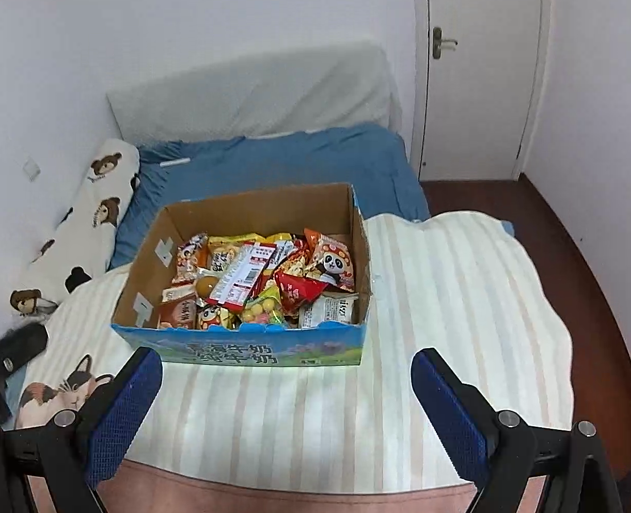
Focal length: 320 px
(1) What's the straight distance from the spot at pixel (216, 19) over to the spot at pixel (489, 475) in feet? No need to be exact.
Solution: 6 feet
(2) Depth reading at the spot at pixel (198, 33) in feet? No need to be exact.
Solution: That's 4 feet.
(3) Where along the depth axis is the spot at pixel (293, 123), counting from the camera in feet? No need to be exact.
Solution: The camera is 5 feet from the spot at pixel (293, 123).
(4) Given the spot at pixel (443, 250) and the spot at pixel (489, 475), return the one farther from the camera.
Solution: The spot at pixel (443, 250) is farther.
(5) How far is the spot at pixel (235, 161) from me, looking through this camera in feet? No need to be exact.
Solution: About 5 feet.
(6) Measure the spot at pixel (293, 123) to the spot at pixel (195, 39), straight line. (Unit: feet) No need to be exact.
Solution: 2 feet or so.
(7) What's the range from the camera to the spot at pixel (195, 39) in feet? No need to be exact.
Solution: Its depth is about 4 feet.
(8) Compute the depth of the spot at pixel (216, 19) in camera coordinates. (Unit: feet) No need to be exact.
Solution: Maybe 4 feet.
